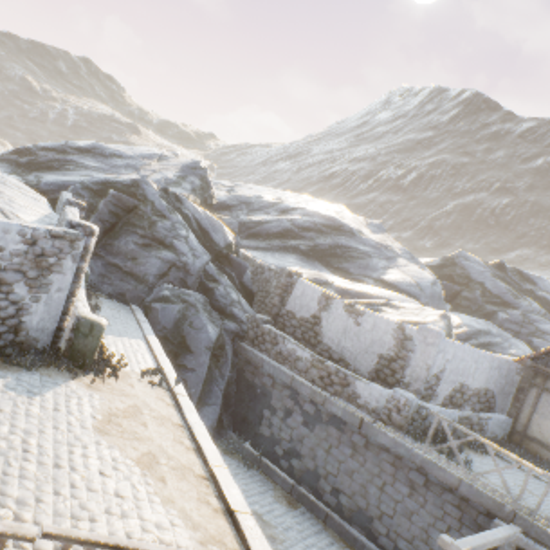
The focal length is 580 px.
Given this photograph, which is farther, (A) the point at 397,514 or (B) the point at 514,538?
(A) the point at 397,514

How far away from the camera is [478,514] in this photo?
16159 millimetres

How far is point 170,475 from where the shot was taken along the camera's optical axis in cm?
1004

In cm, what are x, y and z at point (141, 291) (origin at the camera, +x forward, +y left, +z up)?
(2103, 503, -59)

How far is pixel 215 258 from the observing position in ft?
78.5

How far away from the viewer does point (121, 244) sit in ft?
73.0

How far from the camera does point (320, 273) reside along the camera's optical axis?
29171 millimetres

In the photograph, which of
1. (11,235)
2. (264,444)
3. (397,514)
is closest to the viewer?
(11,235)

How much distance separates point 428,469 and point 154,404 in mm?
8314

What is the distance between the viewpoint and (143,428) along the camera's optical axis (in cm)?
1140

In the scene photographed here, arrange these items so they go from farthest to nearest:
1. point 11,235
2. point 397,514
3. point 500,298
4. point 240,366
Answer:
point 500,298 → point 240,366 → point 397,514 → point 11,235

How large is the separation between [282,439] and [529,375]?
8862 millimetres

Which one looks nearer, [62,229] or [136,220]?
[62,229]

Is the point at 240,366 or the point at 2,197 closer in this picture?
the point at 2,197

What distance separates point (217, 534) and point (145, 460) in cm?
199

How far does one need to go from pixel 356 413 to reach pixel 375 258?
1745 centimetres

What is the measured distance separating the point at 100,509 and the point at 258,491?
11.0 metres

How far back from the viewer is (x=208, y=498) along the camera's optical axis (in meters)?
9.81

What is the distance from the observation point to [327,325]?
69.9 ft

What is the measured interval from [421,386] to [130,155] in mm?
19676

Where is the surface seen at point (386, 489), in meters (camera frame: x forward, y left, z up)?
(17.63, -3.05, -6.08)

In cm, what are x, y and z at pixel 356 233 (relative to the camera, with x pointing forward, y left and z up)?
(3611, -472, 261)

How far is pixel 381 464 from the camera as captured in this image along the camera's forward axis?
706 inches
